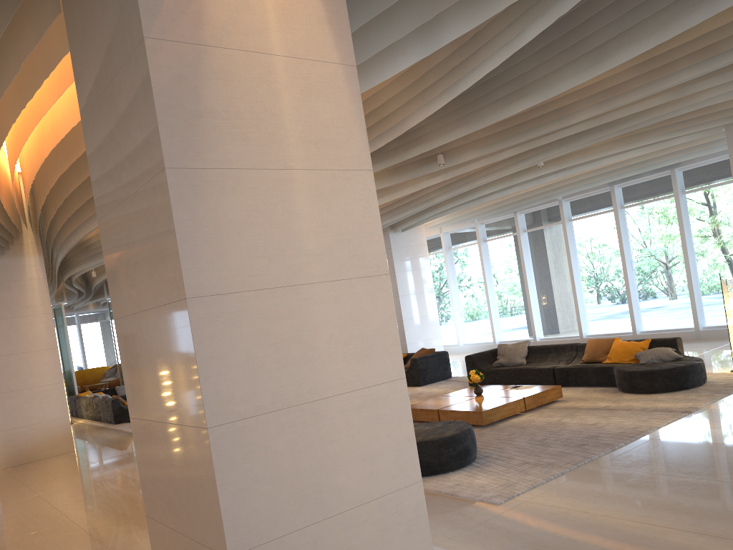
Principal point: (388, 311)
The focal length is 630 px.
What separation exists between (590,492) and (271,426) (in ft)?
9.53

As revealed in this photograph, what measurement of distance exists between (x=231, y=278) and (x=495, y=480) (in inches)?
135

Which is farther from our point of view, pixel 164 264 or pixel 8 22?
pixel 8 22

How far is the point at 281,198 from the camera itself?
11.1ft

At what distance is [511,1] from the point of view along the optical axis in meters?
4.12

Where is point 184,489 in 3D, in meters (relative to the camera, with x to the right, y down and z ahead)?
(-1.09, 0.95, 3.38)

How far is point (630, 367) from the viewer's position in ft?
28.4

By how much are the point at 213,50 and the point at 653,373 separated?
692cm

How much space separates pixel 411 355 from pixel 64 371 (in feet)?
44.3

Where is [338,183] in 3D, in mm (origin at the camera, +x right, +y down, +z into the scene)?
(-286, -728, 3613)

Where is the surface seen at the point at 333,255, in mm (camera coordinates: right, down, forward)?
(-309, -315, 3547)

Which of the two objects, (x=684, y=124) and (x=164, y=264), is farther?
(x=684, y=124)

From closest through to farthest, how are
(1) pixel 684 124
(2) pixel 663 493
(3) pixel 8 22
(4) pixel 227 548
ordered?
1. (4) pixel 227 548
2. (3) pixel 8 22
3. (2) pixel 663 493
4. (1) pixel 684 124

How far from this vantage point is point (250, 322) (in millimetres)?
3202

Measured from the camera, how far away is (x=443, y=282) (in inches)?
738

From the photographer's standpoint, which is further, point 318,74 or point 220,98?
point 318,74

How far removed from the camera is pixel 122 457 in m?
9.94

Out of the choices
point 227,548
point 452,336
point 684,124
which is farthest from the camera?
point 452,336

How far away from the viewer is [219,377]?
121 inches

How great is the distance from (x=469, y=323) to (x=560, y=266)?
11.7ft

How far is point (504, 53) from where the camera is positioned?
202 inches

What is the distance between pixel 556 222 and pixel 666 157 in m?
3.67

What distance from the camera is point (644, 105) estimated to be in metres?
7.50
